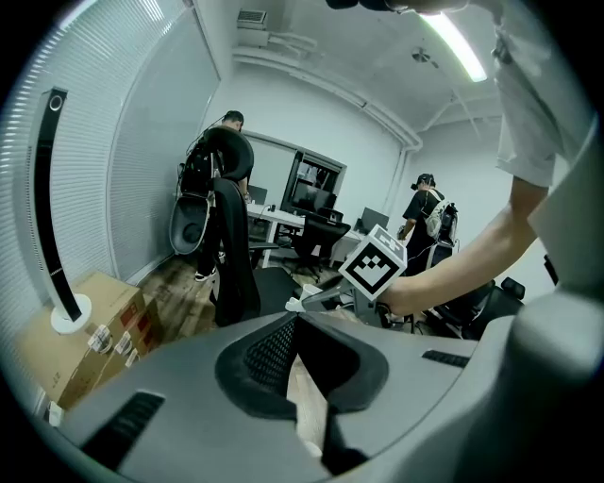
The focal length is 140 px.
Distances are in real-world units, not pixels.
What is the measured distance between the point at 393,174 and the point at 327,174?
1358 millimetres

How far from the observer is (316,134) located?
188.7 cm

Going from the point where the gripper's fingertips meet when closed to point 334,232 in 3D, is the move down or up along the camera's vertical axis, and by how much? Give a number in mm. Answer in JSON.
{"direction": "up", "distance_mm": 164}

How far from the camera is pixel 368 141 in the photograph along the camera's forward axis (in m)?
2.07

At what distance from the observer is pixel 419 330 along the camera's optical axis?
1395 mm

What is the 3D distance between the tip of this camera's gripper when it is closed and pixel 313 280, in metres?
1.94

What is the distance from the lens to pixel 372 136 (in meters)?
2.04

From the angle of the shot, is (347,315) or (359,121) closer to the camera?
(347,315)

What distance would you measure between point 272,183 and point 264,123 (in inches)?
36.36

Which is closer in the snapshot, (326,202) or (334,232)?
(334,232)

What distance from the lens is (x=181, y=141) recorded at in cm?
106.7

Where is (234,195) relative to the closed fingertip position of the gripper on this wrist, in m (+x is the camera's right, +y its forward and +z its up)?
(-0.155, 0.192, 0.160)

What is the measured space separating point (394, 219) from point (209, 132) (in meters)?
3.19

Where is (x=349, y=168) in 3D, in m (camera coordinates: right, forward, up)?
(0.859, 2.176, 1.254)

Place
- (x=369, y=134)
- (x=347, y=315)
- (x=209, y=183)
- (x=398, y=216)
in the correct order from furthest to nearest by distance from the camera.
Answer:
(x=398, y=216) → (x=369, y=134) → (x=347, y=315) → (x=209, y=183)

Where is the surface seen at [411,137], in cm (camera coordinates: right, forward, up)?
(210.4, 187.1, 196.2)

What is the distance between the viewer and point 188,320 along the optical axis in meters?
0.83

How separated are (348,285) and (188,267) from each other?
1770 millimetres

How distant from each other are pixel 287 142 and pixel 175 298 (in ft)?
7.70

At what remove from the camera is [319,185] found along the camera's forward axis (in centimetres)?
242.6

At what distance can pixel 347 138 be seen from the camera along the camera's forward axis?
198.7 centimetres

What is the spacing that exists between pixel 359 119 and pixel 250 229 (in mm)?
2934

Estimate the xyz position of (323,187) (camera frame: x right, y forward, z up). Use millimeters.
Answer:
(440, 2451, 997)

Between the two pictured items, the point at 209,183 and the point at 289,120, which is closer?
the point at 209,183

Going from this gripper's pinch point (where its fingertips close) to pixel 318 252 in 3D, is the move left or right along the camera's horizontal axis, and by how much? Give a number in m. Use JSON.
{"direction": "right", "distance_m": 0.235}

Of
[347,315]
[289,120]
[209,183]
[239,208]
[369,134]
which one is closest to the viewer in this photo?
[239,208]

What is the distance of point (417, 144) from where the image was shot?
1.94 m
